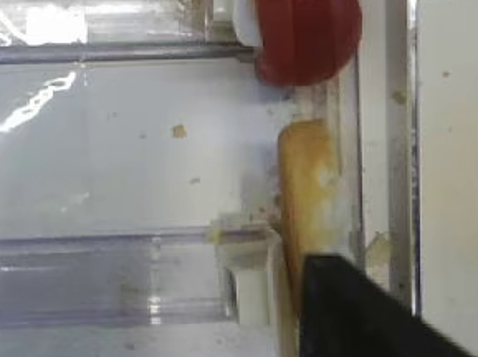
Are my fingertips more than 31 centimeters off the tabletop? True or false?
false
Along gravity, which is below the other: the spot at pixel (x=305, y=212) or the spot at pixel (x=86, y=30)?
the spot at pixel (x=86, y=30)
